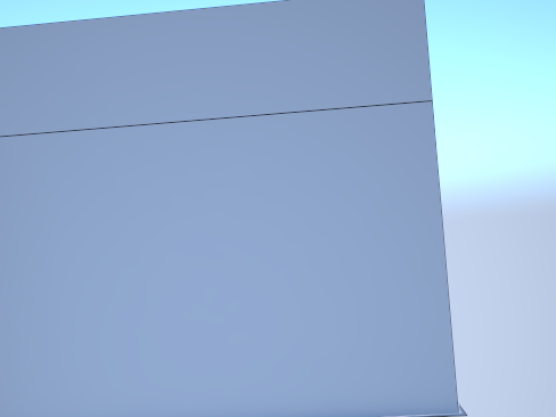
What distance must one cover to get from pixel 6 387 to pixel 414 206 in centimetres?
329

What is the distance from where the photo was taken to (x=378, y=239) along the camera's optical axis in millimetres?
7289

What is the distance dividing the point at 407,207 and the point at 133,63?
2.28 metres

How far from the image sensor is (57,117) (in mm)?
7444

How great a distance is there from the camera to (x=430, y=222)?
7274 millimetres

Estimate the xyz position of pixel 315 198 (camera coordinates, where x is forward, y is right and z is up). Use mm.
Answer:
(7323, 267, 71)

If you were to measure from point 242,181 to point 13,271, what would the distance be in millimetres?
1849

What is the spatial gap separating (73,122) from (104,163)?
0.39 metres

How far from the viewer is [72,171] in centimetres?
743

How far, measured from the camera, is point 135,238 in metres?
7.39

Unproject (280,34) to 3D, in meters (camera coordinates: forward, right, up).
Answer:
(7.37, 0.02, 1.28)

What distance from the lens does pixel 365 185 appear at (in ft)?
24.0

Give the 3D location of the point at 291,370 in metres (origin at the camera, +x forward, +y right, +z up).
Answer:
(7.30, 0.09, -1.17)

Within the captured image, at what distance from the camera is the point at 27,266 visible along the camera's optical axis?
7.43 metres

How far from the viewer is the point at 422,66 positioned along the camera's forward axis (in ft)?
24.0

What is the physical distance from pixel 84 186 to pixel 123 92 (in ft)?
2.48

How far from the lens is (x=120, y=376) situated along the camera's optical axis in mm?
7366

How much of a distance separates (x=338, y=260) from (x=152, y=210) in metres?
1.42
